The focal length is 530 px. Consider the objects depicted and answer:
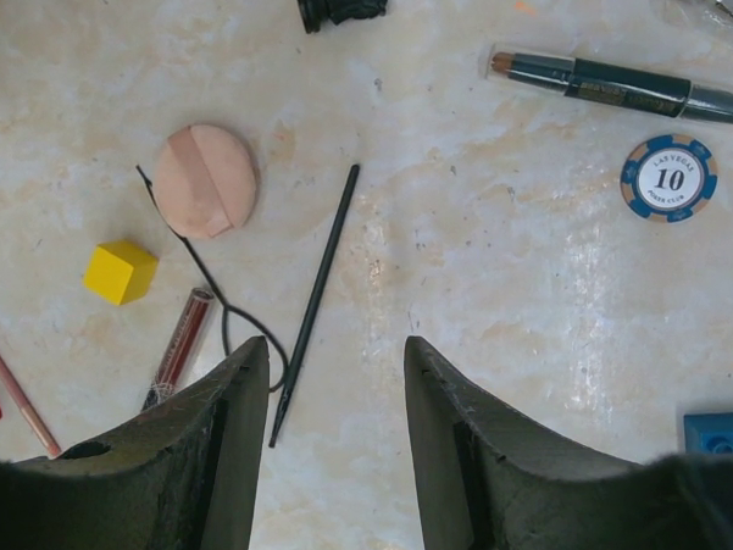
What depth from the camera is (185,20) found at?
271 mm

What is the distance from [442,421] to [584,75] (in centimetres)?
19.8

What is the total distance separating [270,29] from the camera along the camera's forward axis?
26.5 cm

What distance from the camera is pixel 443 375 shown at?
11.0 centimetres

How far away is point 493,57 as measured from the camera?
0.242 meters

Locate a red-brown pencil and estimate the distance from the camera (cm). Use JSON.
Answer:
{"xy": [14, 385], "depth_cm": 32.8}

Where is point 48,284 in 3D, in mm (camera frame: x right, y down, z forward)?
(-193, 6, 313)

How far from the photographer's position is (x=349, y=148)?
26.9 cm

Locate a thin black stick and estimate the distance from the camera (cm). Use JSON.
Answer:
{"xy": [320, 293], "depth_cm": 28.3}

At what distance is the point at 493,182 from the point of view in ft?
0.853

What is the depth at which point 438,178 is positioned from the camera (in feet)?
0.867

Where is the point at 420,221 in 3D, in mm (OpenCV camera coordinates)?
(27, -27, 269)

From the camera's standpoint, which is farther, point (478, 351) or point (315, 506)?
point (315, 506)

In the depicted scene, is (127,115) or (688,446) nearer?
(688,446)

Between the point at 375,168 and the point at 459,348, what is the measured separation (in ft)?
0.336

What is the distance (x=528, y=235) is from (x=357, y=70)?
0.387ft

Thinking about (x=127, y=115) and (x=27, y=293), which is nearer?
(x=127, y=115)

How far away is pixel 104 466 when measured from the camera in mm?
60

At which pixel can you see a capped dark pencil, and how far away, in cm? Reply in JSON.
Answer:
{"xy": [626, 89], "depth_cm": 23.0}

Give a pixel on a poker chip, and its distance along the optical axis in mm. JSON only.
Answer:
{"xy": [668, 178], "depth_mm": 244}

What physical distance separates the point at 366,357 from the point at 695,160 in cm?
18.4

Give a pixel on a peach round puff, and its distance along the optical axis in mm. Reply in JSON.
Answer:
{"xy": [206, 181], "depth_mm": 272}
